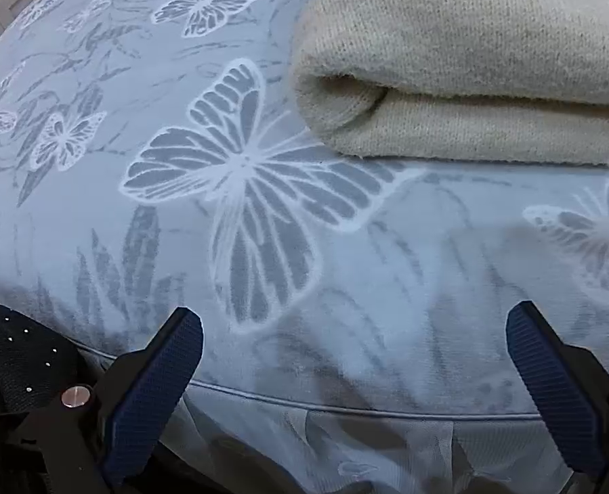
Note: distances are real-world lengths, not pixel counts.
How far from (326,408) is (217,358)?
0.163ft

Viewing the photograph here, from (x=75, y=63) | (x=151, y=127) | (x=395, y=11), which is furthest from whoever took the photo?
(x=75, y=63)

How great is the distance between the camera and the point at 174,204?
20.3 centimetres

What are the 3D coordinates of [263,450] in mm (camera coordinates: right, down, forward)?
(-20, 91, 171)

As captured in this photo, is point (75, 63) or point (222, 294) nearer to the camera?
point (222, 294)

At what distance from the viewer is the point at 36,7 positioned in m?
0.453

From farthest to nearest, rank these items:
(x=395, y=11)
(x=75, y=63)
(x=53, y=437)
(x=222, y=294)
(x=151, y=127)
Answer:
(x=75, y=63) > (x=151, y=127) > (x=222, y=294) > (x=395, y=11) > (x=53, y=437)

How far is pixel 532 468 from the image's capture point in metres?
0.137

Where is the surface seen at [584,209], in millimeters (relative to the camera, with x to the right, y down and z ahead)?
(122, -13, 153)

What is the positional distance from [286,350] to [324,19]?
13.0 centimetres

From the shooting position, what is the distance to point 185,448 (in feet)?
0.628

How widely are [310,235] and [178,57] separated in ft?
0.606

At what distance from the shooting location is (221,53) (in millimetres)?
260

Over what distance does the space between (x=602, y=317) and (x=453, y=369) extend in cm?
6.5

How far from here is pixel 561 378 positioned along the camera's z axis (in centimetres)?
7.5

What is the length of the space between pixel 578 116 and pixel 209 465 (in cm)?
24.0

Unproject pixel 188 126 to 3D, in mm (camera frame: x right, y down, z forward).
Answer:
(-68, -68, 227)

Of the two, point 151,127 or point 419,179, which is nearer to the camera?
point 419,179

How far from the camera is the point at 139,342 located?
0.183m

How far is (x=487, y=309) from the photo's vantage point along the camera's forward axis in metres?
0.149

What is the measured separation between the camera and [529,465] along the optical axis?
137 mm

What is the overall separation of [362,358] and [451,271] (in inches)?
1.91
